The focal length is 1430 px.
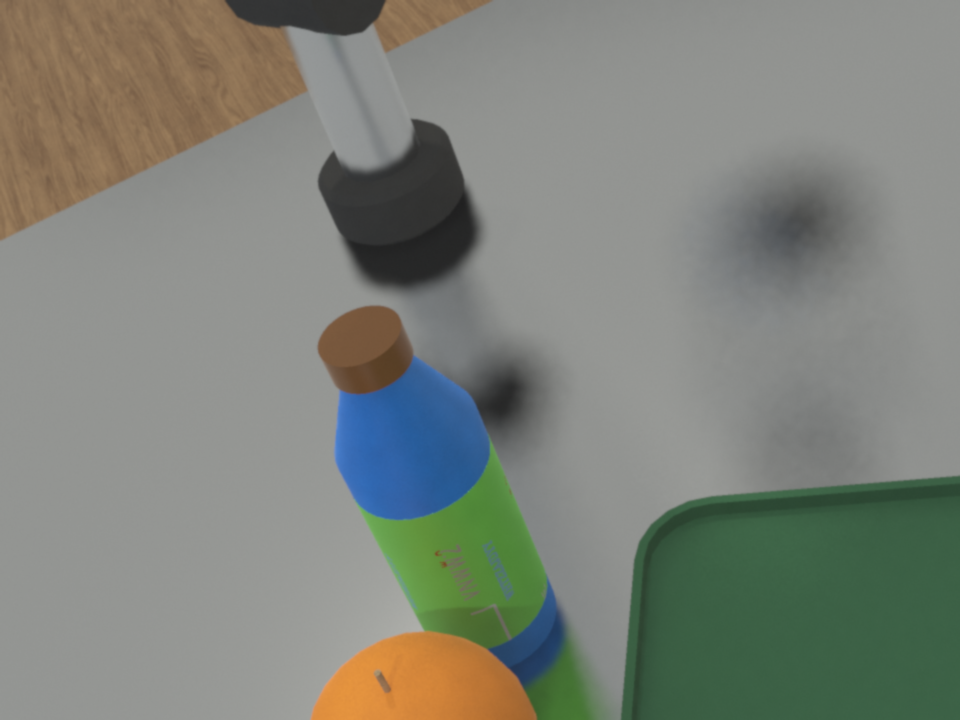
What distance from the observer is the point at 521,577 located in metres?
0.546

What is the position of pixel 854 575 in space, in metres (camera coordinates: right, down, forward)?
(0.142, 0.082, 0.545)

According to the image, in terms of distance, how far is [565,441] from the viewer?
0.646 metres

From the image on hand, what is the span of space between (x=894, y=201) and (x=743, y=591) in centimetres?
24.2

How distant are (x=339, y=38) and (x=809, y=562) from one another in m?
0.356

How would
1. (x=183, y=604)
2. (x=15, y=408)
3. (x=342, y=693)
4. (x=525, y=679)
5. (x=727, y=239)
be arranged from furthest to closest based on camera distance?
(x=15, y=408), (x=727, y=239), (x=183, y=604), (x=525, y=679), (x=342, y=693)

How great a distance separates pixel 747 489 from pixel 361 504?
17.4 centimetres

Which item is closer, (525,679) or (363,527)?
(525,679)

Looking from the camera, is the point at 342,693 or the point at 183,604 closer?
the point at 342,693

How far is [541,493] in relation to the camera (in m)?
0.628

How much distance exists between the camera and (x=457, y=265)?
76.5 centimetres

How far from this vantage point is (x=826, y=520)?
0.568 meters

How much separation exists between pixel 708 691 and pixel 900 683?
68 mm

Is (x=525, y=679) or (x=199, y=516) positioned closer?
(x=525, y=679)

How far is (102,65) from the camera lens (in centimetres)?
314.1

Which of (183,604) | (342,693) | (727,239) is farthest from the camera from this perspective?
(727,239)

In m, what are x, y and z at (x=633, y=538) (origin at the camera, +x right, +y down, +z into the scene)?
(0.064, 0.074, 0.594)

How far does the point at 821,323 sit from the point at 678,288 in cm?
7.7

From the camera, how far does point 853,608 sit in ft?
1.755

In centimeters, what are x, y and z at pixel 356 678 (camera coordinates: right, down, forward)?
(-4.2, 10.8, 48.8)

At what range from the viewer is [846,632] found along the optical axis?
528 mm

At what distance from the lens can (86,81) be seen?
3106 mm

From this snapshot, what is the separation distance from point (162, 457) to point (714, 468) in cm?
28.2
